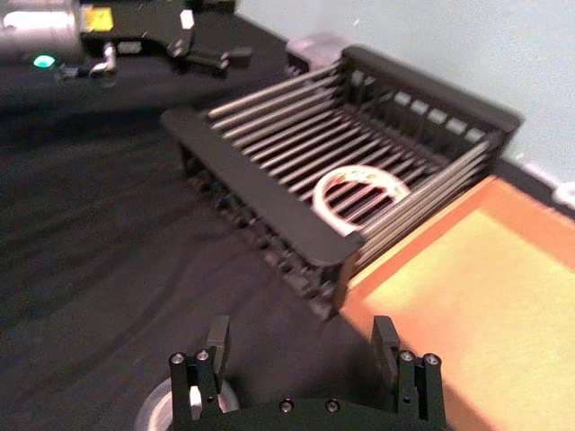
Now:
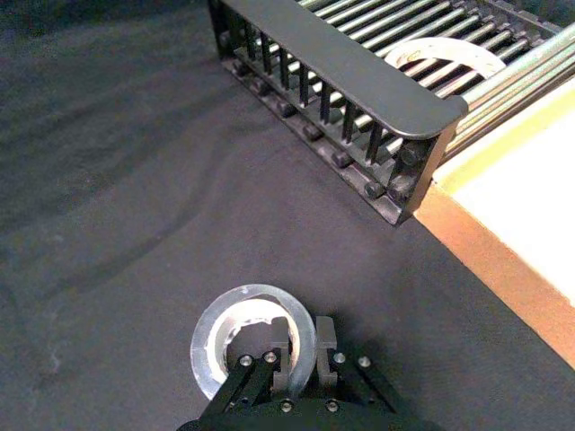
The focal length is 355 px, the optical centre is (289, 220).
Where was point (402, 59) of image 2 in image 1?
[331, 182]
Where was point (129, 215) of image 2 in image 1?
[103, 317]
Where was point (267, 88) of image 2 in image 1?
[224, 204]
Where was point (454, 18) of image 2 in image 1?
[371, 147]
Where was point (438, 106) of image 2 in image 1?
[343, 242]
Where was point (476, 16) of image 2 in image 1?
[388, 146]
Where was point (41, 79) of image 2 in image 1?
[27, 191]
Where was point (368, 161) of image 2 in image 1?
[304, 268]
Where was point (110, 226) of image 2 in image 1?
[85, 328]
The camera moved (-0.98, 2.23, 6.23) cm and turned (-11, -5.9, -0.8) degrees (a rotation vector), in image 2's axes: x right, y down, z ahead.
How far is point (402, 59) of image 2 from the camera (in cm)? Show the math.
Match in image 1: (331, 182)
Lens distortion: small
With the camera's turn undone = (331, 182) rotated by (11, 5.9, 0.8) degrees = (372, 110)
Disparity in y = 110 - 59 = 51 px
Pixels from centre = 110 - 220 = -110 px
Depth = (focal length × move down - pixels from centre × move ahead) / disparity = (355 × 2.23 - (-110) × 6.23) / 51 = (791.65 - (-685.3)) / 51 = 1476.95 / 51 = 29.0 cm
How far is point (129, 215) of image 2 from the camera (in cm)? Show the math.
Match in image 1: (103, 317)
Lens distortion: small
With the camera's turn undone = (103, 317) rotated by (11, 5.9, 0.8) degrees = (152, 242)
Disparity in y = 242 - 215 = 27 px
Pixels from centre = 242 - 220 = 22 px
Depth = (focal length × move down - pixels from centre × move ahead) / disparity = (355 × 2.23 - 22 × 6.23) / 27 = (791.65 - 137.06) / 27 = 654.59 / 27 = 24.2 cm
